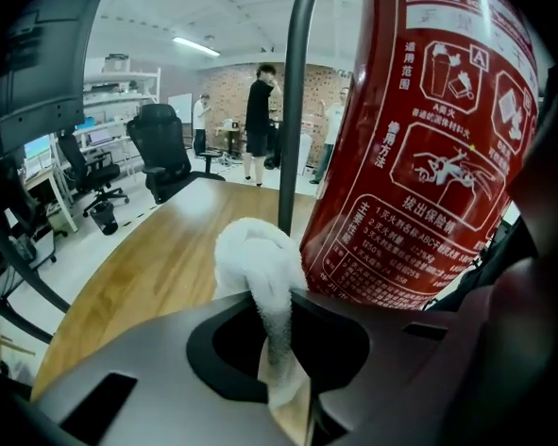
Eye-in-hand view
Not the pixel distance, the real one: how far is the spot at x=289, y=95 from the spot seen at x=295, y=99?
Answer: 0.5 cm.
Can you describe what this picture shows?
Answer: A gripper's camera looks over a wooden table with a white fuzzy item and a red fire extinguisher, while people stand among chairs and shelves in the room behind.
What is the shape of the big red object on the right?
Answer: It is shaped like a cylinder.
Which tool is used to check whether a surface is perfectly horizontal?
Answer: A spirit level
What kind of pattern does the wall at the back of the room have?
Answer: It has a brick pattern.
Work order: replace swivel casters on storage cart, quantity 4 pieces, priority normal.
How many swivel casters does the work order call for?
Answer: 4 pieces
